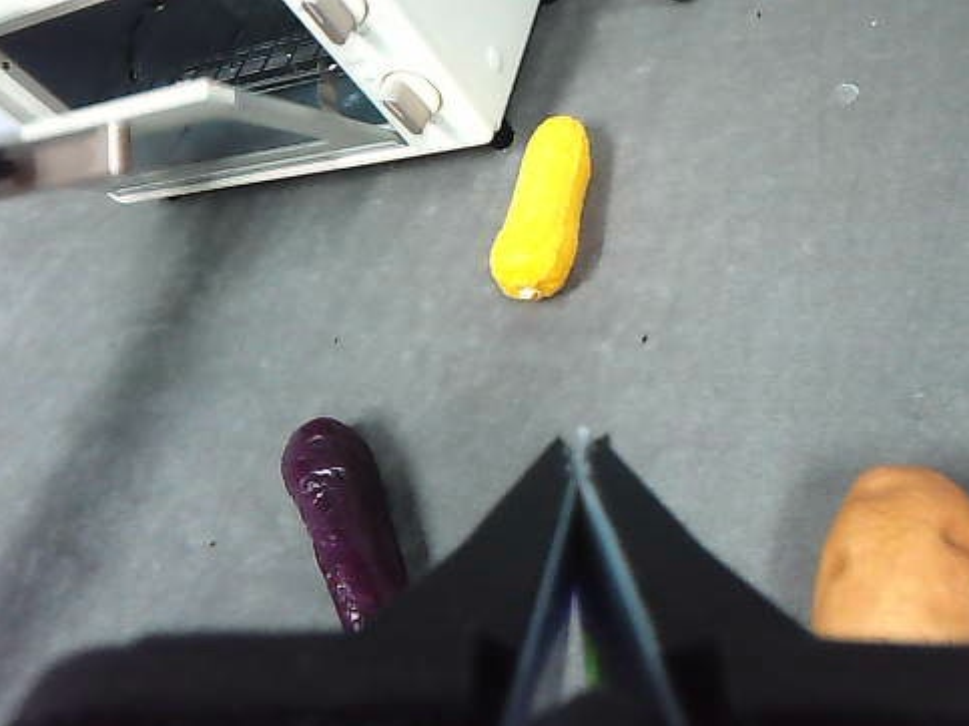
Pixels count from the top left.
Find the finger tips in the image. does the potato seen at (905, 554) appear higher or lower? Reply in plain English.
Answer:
The potato seen at (905, 554) is lower in the image.
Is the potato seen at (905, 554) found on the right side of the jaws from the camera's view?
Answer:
Yes.
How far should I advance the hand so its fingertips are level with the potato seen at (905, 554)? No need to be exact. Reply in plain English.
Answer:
14 cm or so.
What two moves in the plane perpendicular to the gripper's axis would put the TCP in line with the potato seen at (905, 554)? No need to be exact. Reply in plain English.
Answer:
It's 11 cm to the right and 12 cm down.
